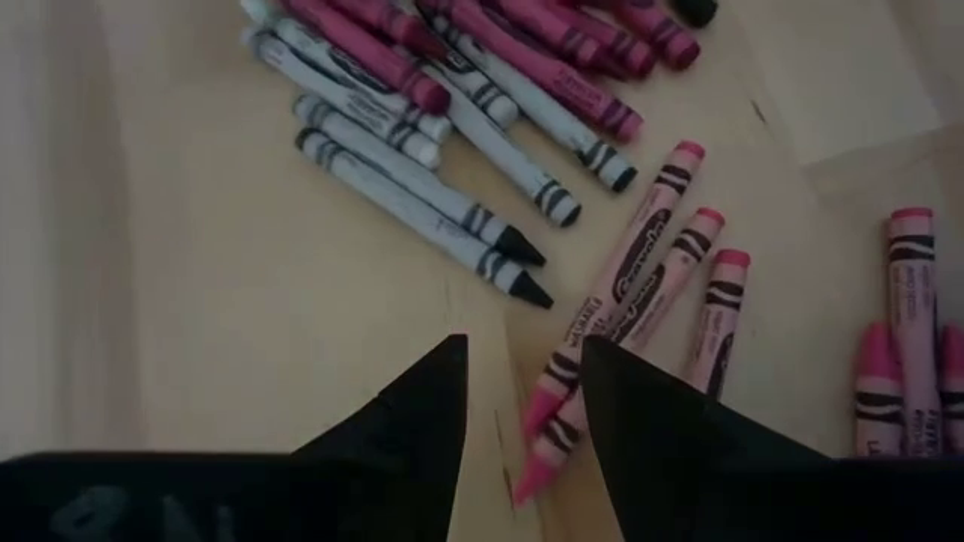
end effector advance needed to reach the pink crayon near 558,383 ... 1.3 cm
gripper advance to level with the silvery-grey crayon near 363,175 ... 4.8 cm
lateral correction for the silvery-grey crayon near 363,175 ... left
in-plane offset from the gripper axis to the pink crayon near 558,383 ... right: 0.9 cm, down: 1.4 cm
